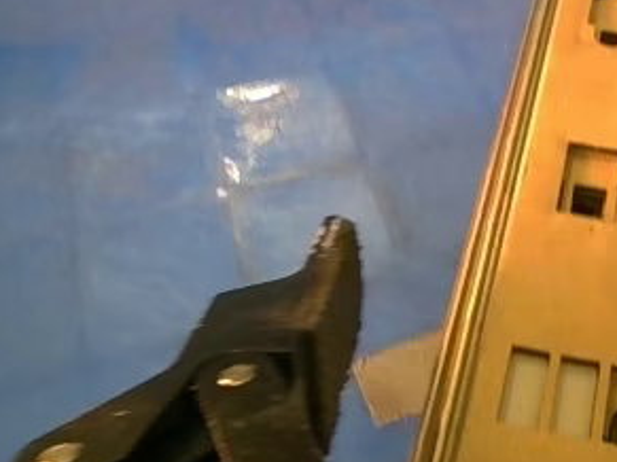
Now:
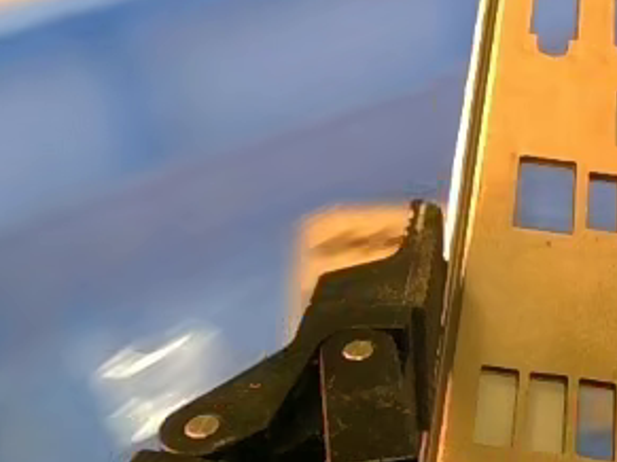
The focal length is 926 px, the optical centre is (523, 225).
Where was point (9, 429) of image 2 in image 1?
[113, 148]
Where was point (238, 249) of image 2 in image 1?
out of view
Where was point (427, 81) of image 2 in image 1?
out of view
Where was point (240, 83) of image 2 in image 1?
out of view
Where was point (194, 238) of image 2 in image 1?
out of view
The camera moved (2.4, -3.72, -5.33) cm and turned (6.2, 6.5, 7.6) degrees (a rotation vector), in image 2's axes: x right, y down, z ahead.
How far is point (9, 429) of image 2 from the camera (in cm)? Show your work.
In image 1: (113, 148)
Lens distortion: small
With the camera's turn undone = (113, 148) rotated by (-6.2, -6.5, -7.6) degrees = (-20, 312)
Parallax in y = 312 - 429 = -117 px
Pixels from centre = 312 - 225 = 87 px
Depth = (focal length * move down - pixels from centre * move ahead) / parallax = (926 * (-3.72) - 87 * (-5.33)) / (-117) = (-3444.72 - (-463.71)) / (-117) = -2981.01 / (-117) = 25.5 cm
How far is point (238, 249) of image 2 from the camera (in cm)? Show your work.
In image 1: out of view, so can't triangulate
Depth ~ 29.8 cm
